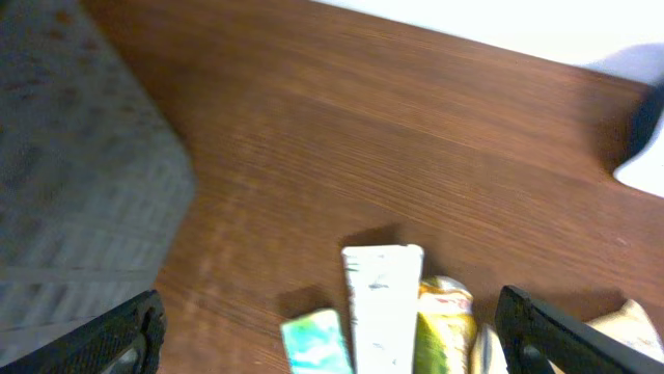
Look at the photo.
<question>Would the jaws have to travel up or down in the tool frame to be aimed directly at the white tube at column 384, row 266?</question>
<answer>down</answer>
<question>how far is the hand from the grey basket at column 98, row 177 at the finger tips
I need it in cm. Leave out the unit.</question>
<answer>20.1</answer>
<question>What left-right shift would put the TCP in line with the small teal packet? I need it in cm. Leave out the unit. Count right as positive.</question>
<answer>-1.7</answer>
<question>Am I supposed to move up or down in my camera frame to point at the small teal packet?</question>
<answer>down</answer>
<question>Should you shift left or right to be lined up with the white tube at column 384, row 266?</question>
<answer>right</answer>
